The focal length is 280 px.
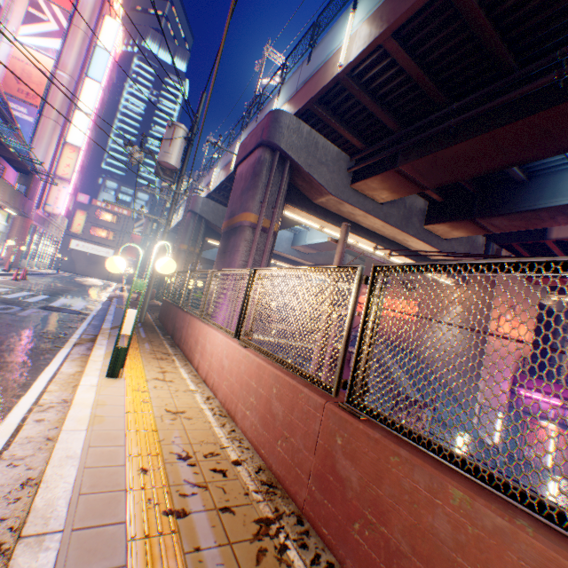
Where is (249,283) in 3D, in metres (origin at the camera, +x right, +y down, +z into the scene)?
(-0.57, -0.01, 4.70)

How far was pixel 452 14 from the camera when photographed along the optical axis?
694 cm

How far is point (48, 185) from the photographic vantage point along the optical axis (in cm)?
2598

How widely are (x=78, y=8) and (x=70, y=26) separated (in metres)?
2.12

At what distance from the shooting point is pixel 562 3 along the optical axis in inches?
239

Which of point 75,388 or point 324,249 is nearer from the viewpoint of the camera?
point 75,388

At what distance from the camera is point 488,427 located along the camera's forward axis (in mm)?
17266

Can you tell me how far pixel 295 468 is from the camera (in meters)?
2.69

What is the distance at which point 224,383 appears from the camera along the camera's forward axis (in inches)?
182

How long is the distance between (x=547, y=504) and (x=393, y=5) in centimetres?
1021

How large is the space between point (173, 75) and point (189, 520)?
334ft

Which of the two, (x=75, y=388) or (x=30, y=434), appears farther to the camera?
(x=75, y=388)

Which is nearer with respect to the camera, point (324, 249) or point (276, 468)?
point (276, 468)

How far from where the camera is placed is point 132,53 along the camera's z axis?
74.1 m

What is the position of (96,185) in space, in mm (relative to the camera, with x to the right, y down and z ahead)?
(-47050, -24804, 71188)

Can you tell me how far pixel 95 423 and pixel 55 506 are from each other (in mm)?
1285

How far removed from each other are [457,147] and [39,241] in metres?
37.9

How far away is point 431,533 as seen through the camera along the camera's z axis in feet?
5.24

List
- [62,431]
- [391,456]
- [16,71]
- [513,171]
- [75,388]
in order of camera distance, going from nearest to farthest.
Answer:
[391,456] → [62,431] → [75,388] → [513,171] → [16,71]

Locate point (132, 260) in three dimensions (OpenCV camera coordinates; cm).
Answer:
(-2796, -435, 5247)

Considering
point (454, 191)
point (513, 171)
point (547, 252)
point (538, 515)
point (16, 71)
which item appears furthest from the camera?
point (16, 71)

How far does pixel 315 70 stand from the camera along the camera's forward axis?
1047 cm

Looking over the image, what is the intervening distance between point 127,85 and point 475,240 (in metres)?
91.0
